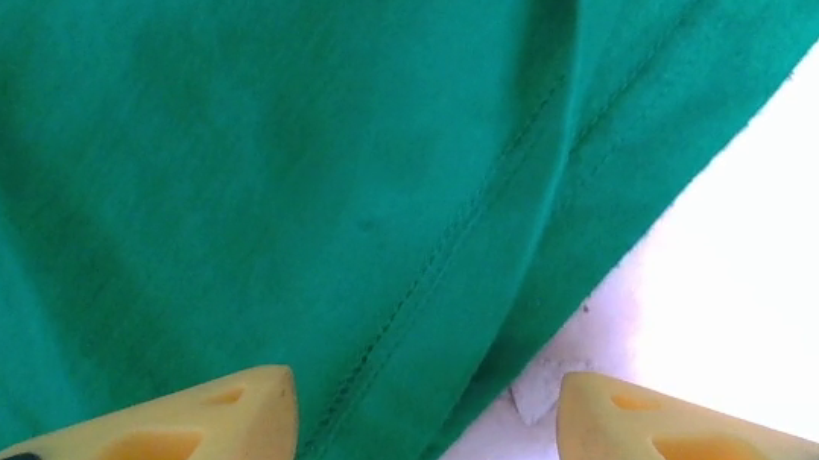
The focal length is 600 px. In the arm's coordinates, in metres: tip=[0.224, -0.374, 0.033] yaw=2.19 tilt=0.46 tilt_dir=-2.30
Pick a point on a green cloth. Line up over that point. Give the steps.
Green cloth: pixel (322, 93)
Spot straight below the gripper: (435, 373)
Error right in the picture: about -0.021 m
Error up in the picture: about 0.050 m
Picture right, in the arm's axes = (cos(yaw), sin(yaw)) = (cos(2.19), sin(2.19)) = (-0.580, 0.814)
Picture up, in the arm's axes = (-sin(yaw), cos(yaw)) = (-0.814, -0.580)
Move = error right * picture right + error up * picture up = -0.021 * (-0.580, 0.814) + 0.050 * (-0.814, -0.580) = (-0.029, -0.046) m
New position = tip + move = (0.224, -0.374) + (-0.029, -0.046) = (0.195, -0.420) m
Distance to move = sqrt((-0.029)^2 + (-0.046)^2) = 0.054 m
Lined up already (within 0.02 m)? 0.054 >= 0.02, so no
